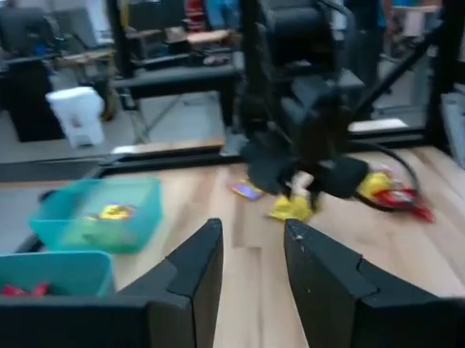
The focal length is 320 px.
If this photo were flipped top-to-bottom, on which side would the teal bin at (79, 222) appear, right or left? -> Left.
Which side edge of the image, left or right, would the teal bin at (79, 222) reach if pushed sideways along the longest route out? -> Right.
